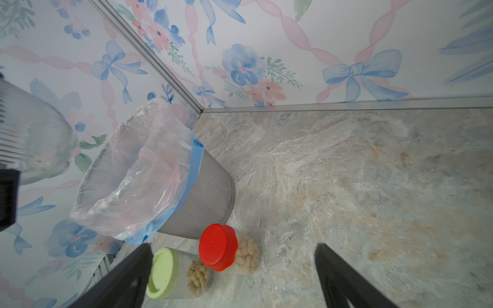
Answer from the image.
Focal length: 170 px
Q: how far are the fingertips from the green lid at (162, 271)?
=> approximately 12.5 inches
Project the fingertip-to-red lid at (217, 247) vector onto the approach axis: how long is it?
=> approximately 5.4 inches
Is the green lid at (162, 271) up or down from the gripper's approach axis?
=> down
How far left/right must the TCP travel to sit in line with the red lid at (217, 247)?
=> 1.3 inches to the left
